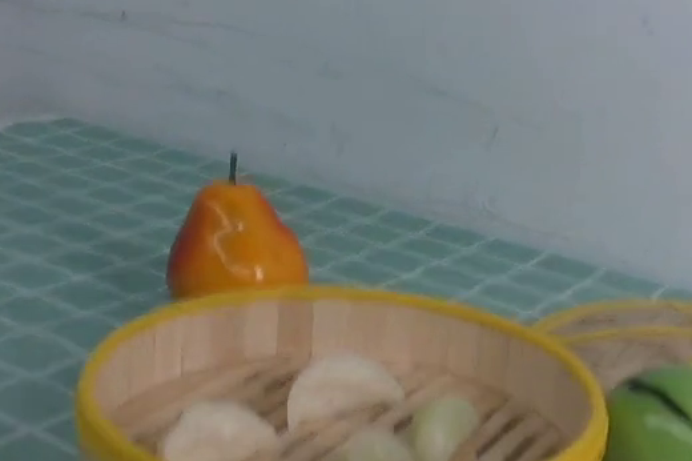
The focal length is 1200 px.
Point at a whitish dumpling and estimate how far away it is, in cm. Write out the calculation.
Position in the image: (342, 385)
Edge pixels: (288, 398), (389, 372)
Size in the image = √((389 - 288)² + (398 - 372)²) = 104 px
Physical size ≈ 5.1 cm
Distance from the camera = focal length × physical size / size in the image = 1200 × 5.1 / 104 = 58.8 cm
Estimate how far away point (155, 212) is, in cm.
94.5
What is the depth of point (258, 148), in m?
0.973
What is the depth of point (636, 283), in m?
0.832
